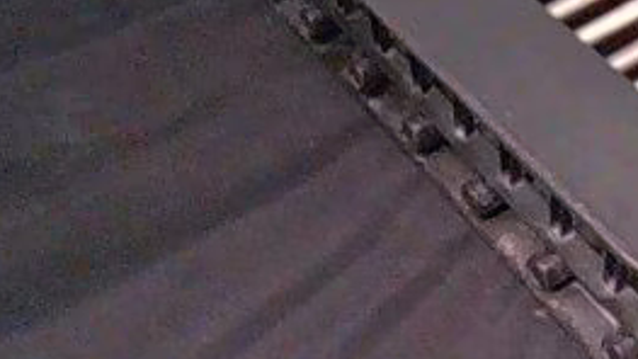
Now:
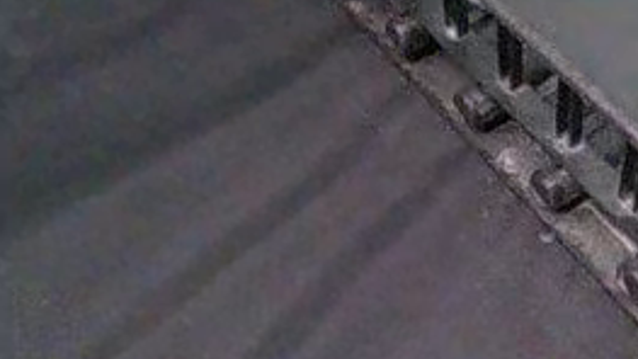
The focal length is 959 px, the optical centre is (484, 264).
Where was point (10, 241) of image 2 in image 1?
[70, 309]
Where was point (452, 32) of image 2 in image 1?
[460, 133]
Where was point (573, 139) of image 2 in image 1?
[564, 229]
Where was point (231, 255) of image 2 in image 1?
[265, 325]
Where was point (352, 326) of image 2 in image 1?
out of view
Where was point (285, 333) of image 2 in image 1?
out of view
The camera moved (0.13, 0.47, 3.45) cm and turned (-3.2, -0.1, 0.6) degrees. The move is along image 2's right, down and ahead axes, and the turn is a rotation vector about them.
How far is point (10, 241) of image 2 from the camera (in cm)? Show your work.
Match in image 1: (70, 309)
Lens distortion: small
Without the rotation = (70, 309) rotated by (3.2, 0.1, -0.6) degrees = (73, 260)
Disparity in x = 73 - 10 = 63 px
Pixels from centre = 73 - 484 = -411 px
Depth = (focal length · move right - pixels from centre · move ahead) / disparity = (959 · 0.13 - (-411) · 3.45) / 63 = (124.67 - (-1417.95)) / 63 = 1542.62 / 63 = 24.5 cm
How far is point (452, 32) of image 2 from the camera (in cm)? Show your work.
Match in image 1: (460, 133)
Lens distortion: small
Without the rotation = (460, 133) rotated by (3.2, 0.1, -0.6) degrees = (460, 78)
Disparity in y = 78 - 32 = 46 px
Pixels from centre = 78 - 264 = -186 px
Depth = (focal length · move down - pixels from centre · move ahead) / disparity = (959 · 0.47 - (-186) · 3.45) / 46 = (450.73 - (-641.7)) / 46 = 1092.43 / 46 = 23.7 cm
